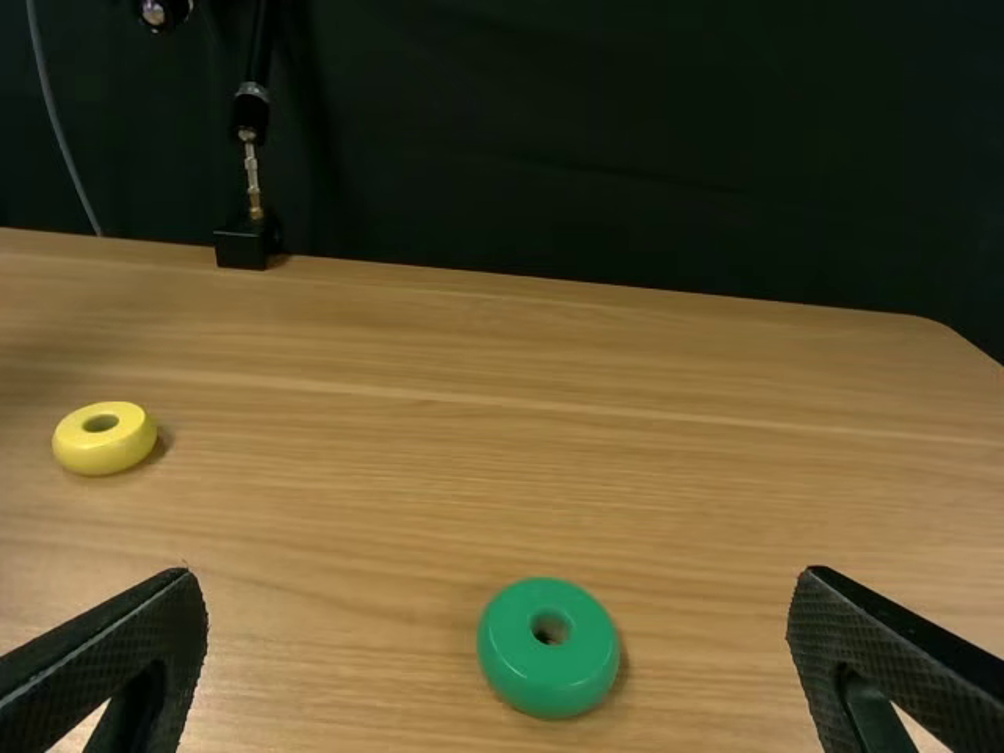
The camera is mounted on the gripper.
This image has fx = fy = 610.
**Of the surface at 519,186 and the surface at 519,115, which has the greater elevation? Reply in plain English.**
It's the surface at 519,115.

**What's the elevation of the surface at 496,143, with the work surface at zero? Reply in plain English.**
It's 10.7 centimeters up.

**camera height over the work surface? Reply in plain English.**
It's 23.2 centimeters up.

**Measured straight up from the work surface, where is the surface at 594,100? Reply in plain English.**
It's 15.9 centimeters up.

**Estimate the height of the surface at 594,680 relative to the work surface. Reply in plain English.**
Its height is 1.9 centimeters.

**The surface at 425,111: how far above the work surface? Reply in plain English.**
It's 13.0 centimeters up.

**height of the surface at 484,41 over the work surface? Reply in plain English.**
Its height is 20.1 centimeters.

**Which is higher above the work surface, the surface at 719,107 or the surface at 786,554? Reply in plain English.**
It's the surface at 719,107.

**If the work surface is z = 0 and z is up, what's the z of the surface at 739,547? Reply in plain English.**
It's 0.0 centimeters up.

